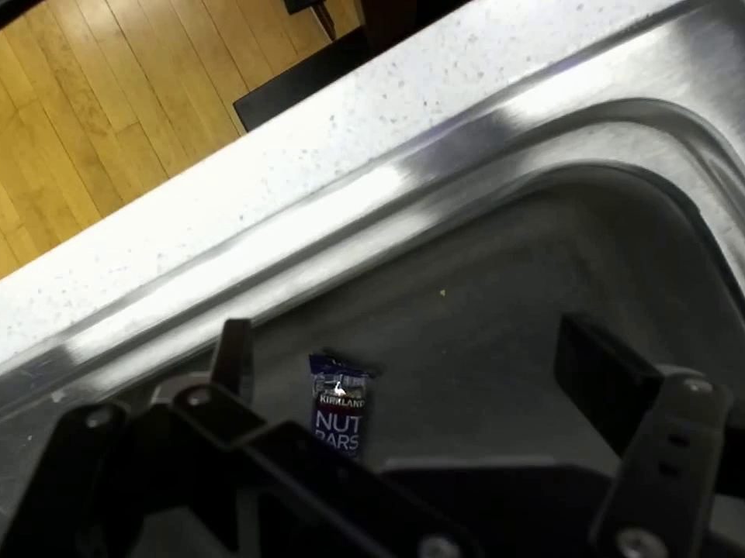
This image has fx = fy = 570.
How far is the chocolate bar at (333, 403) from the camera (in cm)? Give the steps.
True size ≈ 3.8 cm
Opposite edges: (313, 401), (367, 408)
Size in pixels = √((367 - 313)² + (408 - 401)²) = 54 px
Depth = focal length · true size / size in pixels = 570 · 3.8 / 54 = 40.1 cm
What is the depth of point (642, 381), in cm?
11.7
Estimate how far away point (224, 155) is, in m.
0.268
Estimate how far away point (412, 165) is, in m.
0.248
